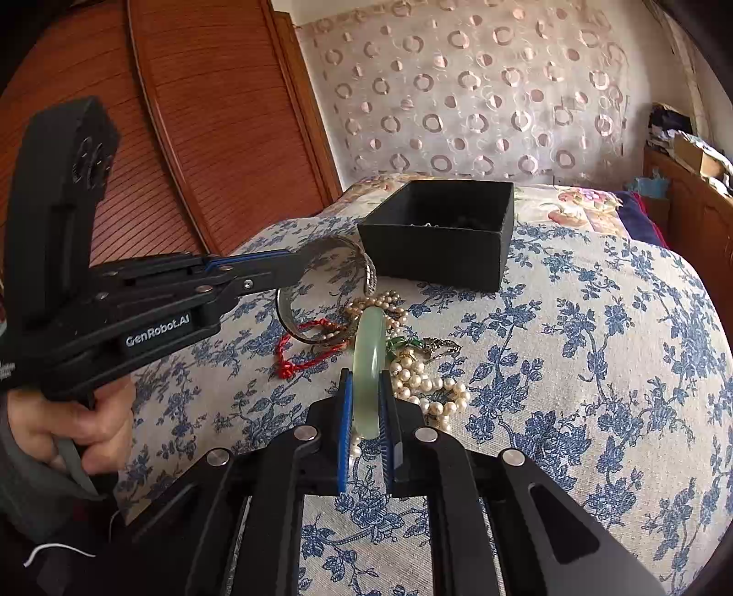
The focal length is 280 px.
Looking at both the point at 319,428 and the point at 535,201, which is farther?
the point at 535,201

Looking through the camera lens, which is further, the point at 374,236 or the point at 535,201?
the point at 535,201

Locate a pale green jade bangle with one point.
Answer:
[369,367]

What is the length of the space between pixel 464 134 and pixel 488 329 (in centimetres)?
198.6

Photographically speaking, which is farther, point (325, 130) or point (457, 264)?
point (325, 130)

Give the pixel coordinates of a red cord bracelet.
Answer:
(303, 353)

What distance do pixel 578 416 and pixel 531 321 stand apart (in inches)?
3.31

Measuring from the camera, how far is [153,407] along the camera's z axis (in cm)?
21.2

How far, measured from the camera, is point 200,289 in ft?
0.306

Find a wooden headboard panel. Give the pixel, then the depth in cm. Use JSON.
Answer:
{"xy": [206, 137], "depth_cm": 74.8}

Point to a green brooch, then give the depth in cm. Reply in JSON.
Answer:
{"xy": [403, 344], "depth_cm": 19.4}

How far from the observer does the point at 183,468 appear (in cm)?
15.6

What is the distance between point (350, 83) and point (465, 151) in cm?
102.4

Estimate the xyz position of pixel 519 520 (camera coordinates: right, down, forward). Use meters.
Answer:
(0.036, 0.049, 0.045)

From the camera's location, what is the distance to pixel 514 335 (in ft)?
0.598

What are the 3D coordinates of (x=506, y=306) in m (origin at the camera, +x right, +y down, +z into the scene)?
(0.113, -0.003, 0.205)

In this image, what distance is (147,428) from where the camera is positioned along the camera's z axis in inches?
7.56

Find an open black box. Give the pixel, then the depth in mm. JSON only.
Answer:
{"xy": [440, 238], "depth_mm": 211}

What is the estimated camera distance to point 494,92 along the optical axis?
1.306 meters

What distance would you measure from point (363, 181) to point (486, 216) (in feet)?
4.181

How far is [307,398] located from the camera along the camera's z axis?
189 mm

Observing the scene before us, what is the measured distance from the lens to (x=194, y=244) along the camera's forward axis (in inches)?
33.22
